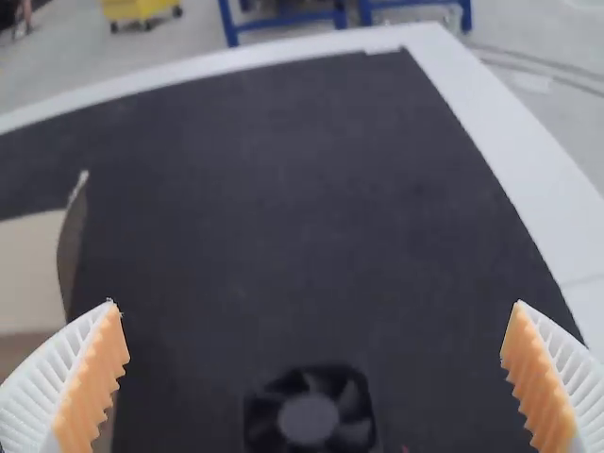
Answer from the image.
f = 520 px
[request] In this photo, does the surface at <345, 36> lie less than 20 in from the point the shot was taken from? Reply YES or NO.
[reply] NO
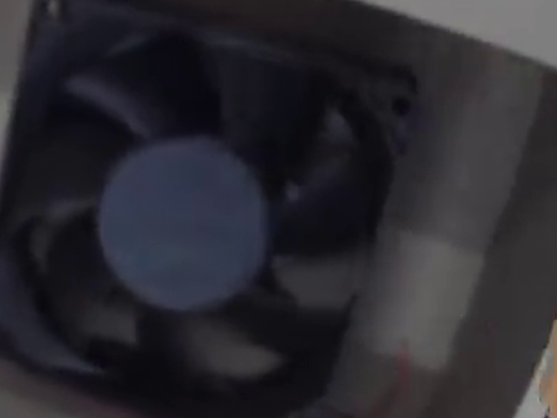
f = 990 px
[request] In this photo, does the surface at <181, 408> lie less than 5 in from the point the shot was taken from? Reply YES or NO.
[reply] NO
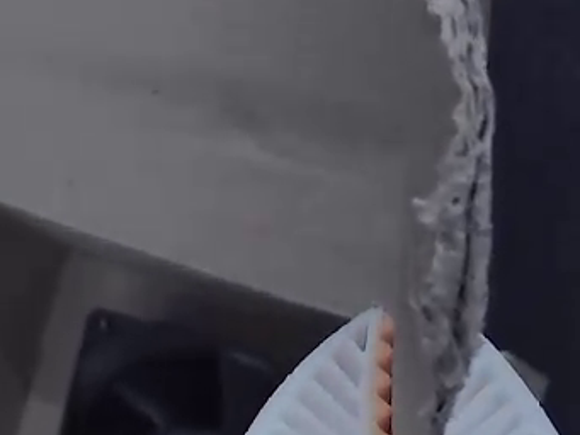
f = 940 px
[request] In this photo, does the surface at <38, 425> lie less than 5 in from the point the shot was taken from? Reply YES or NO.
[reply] NO
